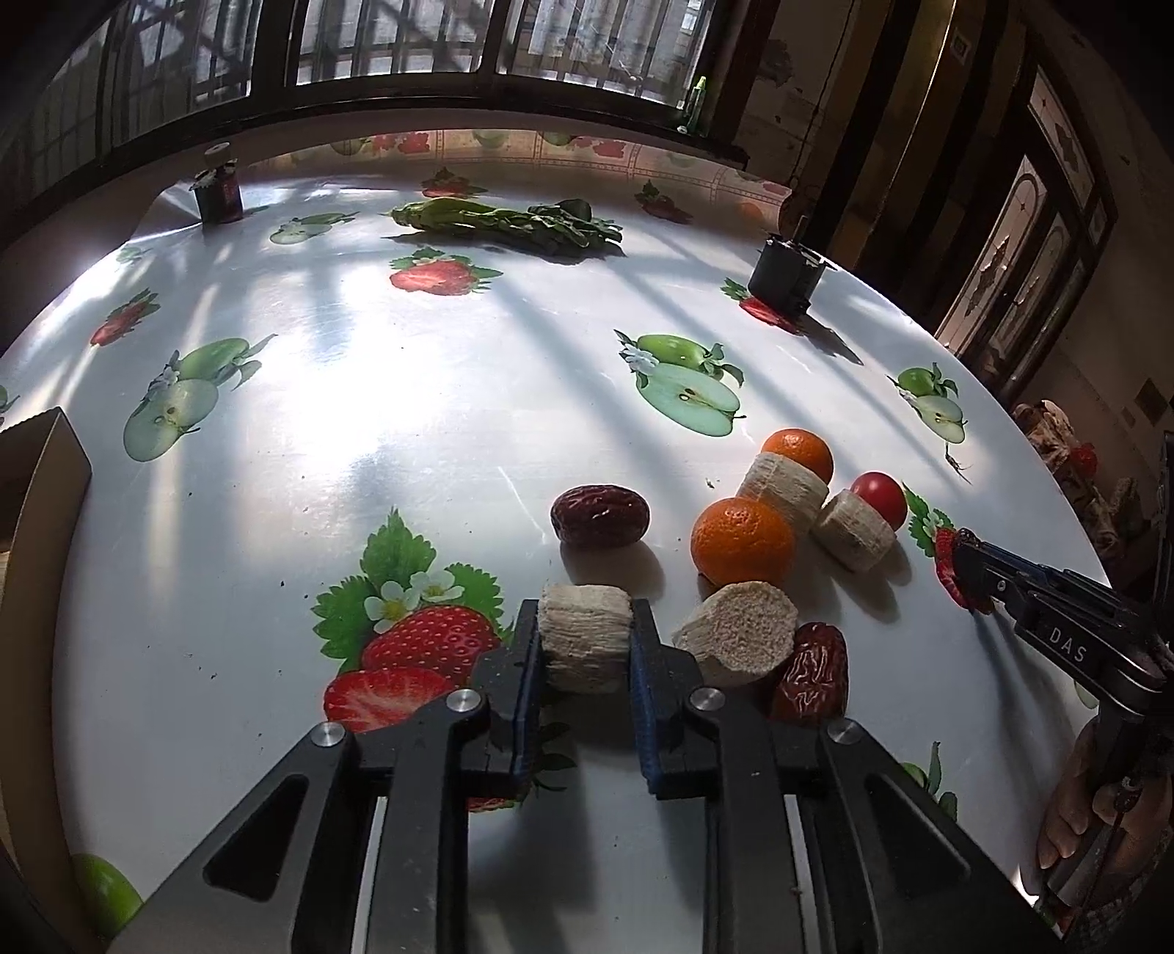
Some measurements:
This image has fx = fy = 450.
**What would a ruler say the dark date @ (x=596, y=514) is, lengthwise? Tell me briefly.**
It measures roughly 3.2 centimeters.

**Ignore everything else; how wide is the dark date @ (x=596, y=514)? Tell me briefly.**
About 2.0 centimeters, judging by the image.

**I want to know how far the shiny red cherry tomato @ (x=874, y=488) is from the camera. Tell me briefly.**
I'd say 17.5 centimeters.

